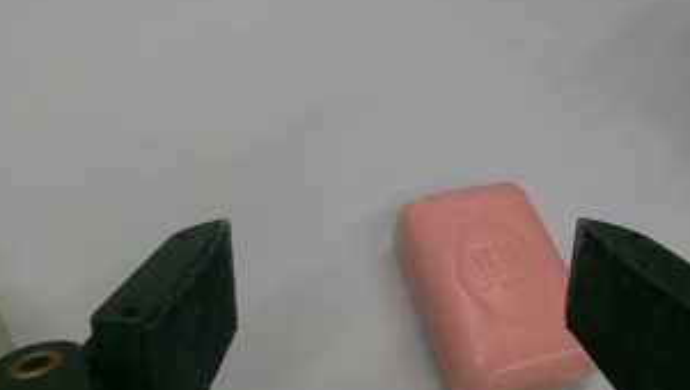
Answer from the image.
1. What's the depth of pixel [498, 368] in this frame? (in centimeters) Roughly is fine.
15
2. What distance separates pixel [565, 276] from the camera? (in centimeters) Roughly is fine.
17
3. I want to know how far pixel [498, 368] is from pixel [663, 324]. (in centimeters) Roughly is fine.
8
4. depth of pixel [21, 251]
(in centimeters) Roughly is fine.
19
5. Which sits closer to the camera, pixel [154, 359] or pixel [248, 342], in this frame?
pixel [154, 359]
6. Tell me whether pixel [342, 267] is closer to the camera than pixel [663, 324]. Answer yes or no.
No
